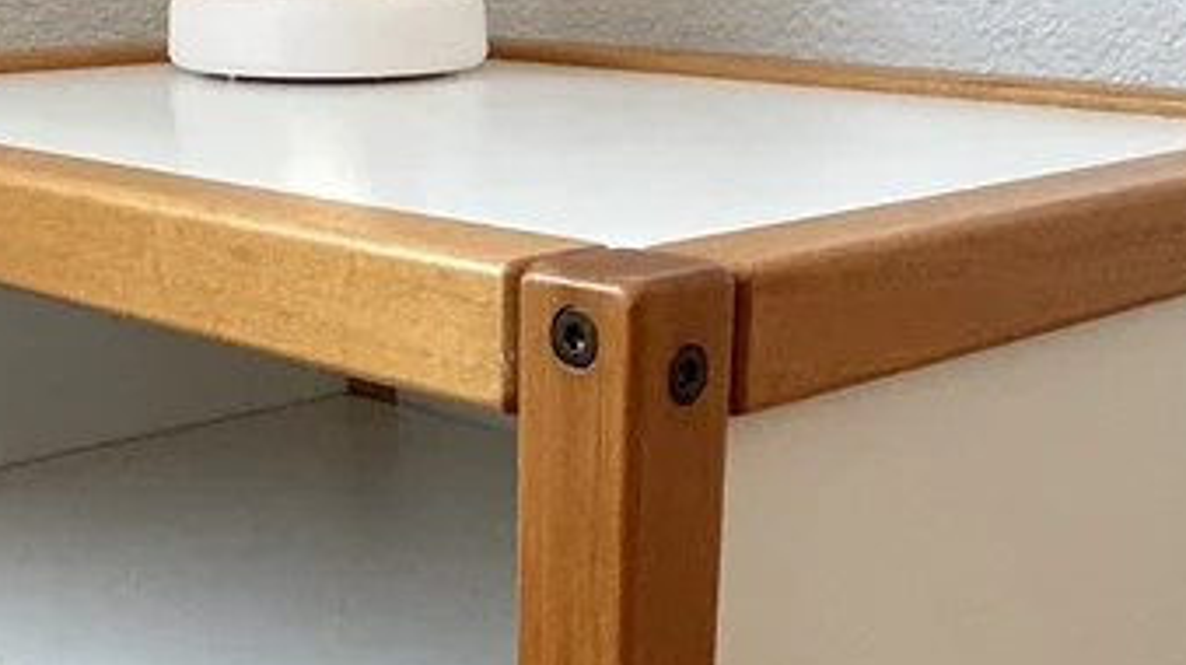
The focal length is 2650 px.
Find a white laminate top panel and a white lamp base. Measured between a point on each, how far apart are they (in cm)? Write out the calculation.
White laminate top panel: pixel (523, 138), depth ≈ 86.2 cm
White lamp base: pixel (327, 33), depth ≈ 97.9 cm
Difference in the image plane ≈ 9.5 cm
Depth difference = 97.9 - 86.2 = 11.7 cm
Distance = √(difference in the image plane² + depth difference²) = √(9.5² + 11.7²) = 15.1 cm
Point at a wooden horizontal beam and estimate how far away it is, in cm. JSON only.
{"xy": [89, 229], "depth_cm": 74.0}
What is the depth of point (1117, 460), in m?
0.745
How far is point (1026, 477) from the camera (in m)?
0.717
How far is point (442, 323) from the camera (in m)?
0.645
